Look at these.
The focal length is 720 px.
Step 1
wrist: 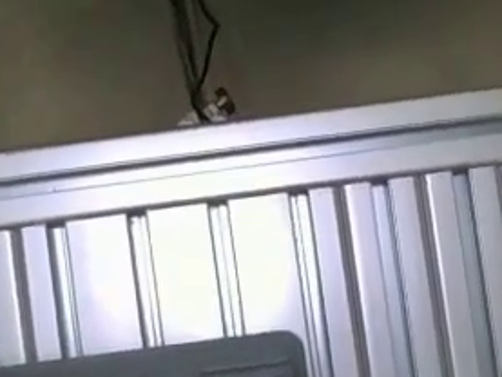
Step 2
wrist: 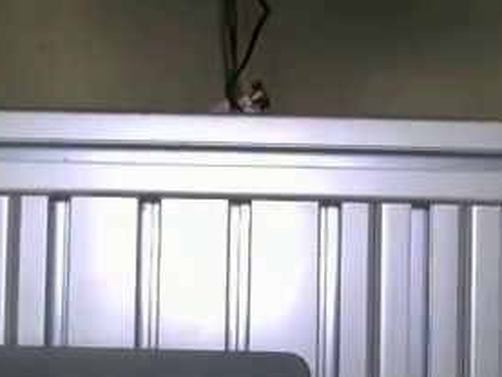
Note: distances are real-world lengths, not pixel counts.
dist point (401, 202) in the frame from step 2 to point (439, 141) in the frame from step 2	0.03 m
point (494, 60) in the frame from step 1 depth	1.24 m
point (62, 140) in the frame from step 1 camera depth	1.21 m
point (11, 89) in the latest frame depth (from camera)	1.18 m
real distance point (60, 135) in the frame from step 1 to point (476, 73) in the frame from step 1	0.70 m
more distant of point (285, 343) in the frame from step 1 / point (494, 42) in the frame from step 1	Point (494, 42) in the frame from step 1
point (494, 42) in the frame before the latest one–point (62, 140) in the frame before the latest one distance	0.74 m
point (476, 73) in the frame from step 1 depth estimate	1.23 m
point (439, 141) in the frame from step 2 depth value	0.32 m
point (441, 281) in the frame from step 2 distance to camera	0.31 m
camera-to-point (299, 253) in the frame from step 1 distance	0.34 m
